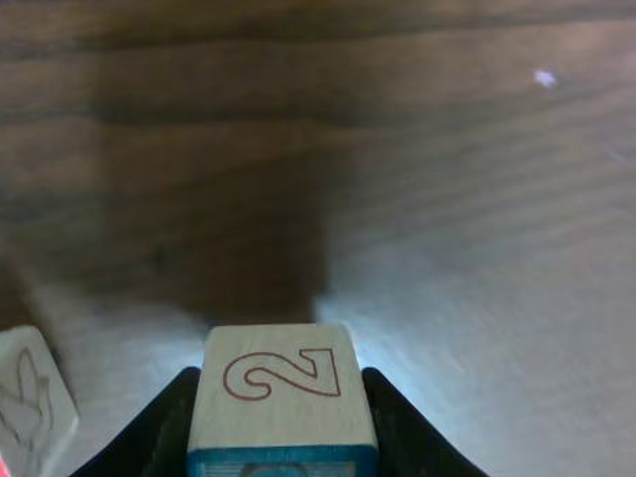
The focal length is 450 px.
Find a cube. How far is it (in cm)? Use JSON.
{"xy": [281, 422], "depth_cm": 7.5}
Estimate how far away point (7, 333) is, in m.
0.111
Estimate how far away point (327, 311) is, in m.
0.117
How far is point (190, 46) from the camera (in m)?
0.101
